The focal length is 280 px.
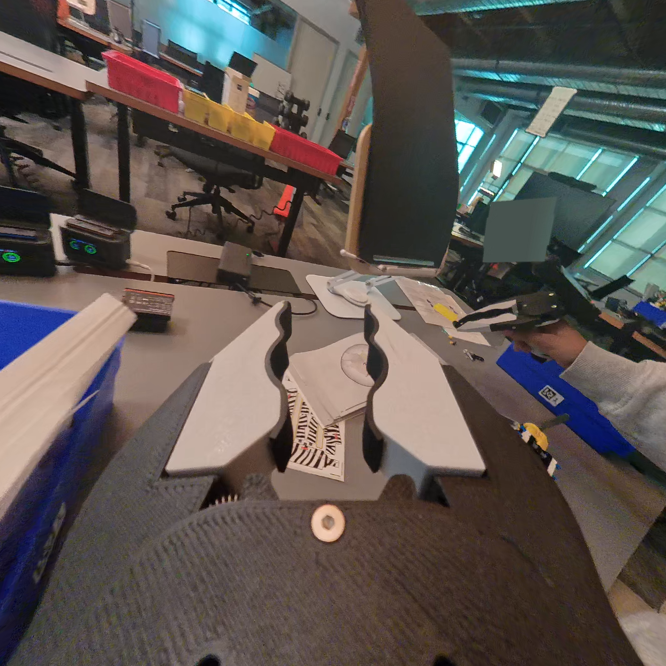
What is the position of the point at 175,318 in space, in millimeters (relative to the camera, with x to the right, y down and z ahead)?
(-232, -21, 412)

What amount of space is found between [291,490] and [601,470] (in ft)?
2.040

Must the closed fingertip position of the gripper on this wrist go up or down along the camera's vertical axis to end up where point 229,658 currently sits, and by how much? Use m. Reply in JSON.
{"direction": "down", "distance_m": 0.058}

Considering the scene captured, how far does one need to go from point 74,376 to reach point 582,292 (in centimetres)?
59.0

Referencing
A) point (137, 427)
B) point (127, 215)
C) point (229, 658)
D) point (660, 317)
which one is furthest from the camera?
point (660, 317)

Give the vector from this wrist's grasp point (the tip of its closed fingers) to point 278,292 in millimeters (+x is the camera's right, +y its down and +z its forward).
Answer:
(-114, -70, 433)

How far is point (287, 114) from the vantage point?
70.46 inches

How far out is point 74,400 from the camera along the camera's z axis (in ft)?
0.523

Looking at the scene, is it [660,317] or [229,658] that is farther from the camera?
[660,317]

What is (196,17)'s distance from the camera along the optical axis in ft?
15.885

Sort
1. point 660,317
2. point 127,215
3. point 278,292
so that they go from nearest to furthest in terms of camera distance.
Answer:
point 127,215, point 278,292, point 660,317

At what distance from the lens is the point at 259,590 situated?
43mm

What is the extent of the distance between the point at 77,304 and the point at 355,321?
457 mm

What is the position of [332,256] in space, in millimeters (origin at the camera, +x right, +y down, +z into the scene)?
(-9, -781, 2852)

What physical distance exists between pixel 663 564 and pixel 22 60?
11.956 ft

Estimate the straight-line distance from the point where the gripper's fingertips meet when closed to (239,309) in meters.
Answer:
0.373

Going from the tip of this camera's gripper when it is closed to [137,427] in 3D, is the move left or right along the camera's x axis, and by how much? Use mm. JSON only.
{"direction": "left", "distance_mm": 196}

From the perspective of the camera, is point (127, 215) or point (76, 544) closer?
point (76, 544)

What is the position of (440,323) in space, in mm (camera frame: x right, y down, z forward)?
(304, -27, 791)

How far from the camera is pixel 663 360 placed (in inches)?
53.22

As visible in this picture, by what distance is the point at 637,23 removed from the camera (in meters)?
3.091

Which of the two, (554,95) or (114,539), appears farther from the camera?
(554,95)

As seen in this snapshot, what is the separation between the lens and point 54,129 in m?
2.556

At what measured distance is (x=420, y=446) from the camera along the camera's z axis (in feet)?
0.222

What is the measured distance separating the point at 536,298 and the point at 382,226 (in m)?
0.286

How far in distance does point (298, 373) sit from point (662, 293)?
2.924 metres

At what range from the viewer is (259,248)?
2.361m
